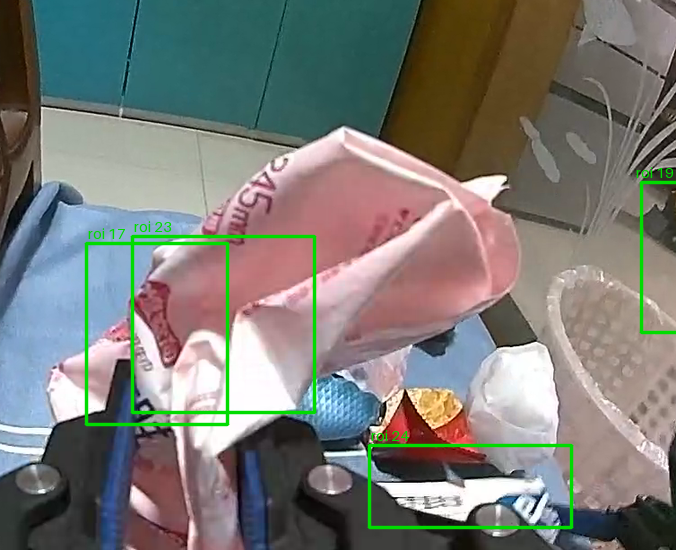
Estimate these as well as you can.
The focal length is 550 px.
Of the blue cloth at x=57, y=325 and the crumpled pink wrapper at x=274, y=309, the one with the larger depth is the blue cloth.
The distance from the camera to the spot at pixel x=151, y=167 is 135.3 cm.
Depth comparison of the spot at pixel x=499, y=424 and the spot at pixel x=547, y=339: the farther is the spot at pixel x=547, y=339.
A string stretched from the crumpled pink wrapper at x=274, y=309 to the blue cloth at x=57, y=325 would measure 28.5 cm.
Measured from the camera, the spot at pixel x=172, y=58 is 145.2 cm away.
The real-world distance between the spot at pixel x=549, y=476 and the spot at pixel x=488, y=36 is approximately 121.5 cm.
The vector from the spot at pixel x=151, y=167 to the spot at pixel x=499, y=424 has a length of 124.8 cm.
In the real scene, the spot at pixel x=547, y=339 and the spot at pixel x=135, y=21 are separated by 139.4 cm, point to point.
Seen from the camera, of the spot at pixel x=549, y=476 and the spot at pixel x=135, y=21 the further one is the spot at pixel x=135, y=21.
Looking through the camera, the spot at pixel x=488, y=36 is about 129.7 cm away.
